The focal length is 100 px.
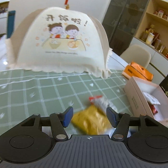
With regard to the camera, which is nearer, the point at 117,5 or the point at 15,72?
the point at 15,72

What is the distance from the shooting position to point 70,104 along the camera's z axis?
250 mm

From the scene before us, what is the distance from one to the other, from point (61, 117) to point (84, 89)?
0.694ft

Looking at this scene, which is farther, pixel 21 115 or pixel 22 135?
pixel 21 115

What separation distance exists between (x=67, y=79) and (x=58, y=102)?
99 millimetres

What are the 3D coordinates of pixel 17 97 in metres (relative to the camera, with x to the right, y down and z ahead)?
(-0.176, 0.035, 0.212)

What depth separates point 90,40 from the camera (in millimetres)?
356

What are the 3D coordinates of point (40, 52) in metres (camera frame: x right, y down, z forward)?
(-0.156, -0.111, 0.306)

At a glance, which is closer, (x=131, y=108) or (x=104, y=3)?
(x=131, y=108)

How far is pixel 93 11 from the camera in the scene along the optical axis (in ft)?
4.488

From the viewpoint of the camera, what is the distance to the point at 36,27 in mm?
284

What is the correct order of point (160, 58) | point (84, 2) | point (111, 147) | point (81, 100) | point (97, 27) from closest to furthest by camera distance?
1. point (111, 147)
2. point (81, 100)
3. point (97, 27)
4. point (160, 58)
5. point (84, 2)

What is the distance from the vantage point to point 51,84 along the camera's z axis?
0.926ft

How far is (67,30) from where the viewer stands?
32.4 cm

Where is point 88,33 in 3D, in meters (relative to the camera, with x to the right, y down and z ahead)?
(0.015, -0.203, 0.352)

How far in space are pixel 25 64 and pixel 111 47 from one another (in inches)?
60.28

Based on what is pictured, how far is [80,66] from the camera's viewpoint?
363 millimetres

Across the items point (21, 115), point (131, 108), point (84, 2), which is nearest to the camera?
point (21, 115)

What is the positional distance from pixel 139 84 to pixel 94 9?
165.3cm

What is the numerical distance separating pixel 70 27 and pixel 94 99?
0.924 ft

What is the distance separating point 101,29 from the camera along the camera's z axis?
0.560 m

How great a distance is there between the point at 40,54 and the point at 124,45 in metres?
1.374

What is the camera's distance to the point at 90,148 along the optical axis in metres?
0.049
